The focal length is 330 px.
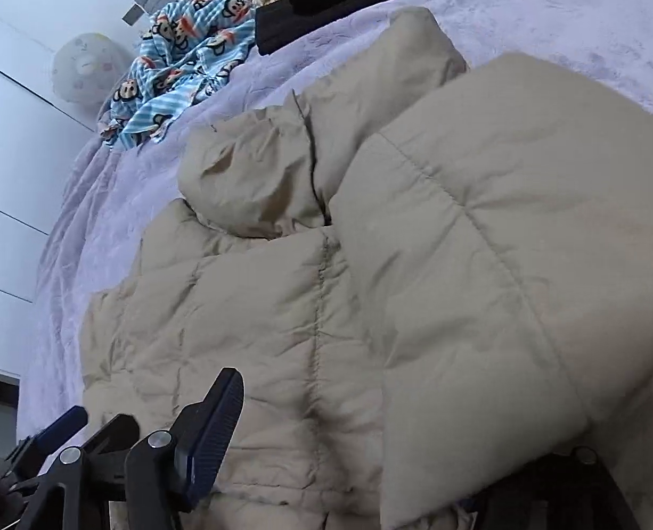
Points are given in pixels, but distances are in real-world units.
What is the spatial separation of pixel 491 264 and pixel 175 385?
0.187 metres

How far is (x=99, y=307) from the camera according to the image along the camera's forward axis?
0.271 m

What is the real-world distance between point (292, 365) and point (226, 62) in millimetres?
514

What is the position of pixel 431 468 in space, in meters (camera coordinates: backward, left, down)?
(-0.068, -0.027, 0.051)

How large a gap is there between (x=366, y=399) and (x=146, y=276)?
0.209 meters

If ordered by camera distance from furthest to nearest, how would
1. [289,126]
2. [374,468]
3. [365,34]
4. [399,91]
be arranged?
[365,34] → [289,126] → [399,91] → [374,468]

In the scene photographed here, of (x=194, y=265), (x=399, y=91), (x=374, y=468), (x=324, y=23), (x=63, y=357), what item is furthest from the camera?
(x=63, y=357)

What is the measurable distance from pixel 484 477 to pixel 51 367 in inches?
26.76

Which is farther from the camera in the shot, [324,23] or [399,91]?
[324,23]

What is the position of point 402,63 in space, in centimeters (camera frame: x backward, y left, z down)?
(-14.8, -4.0, -10.8)

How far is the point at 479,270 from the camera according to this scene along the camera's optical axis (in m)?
0.081

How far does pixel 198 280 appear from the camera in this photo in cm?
20.7

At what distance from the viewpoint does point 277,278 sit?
0.555 feet

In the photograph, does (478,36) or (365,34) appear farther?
(365,34)

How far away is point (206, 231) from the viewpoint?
239 mm

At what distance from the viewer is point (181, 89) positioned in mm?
455

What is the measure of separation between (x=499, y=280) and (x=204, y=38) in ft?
2.466

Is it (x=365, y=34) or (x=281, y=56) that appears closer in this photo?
(x=365, y=34)

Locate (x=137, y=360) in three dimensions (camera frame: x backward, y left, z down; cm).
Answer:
(-21.7, 14.7, 7.1)

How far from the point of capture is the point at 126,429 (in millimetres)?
137

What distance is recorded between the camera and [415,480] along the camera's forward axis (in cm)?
7.1

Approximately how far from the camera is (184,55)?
0.558m

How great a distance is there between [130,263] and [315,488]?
0.347 metres
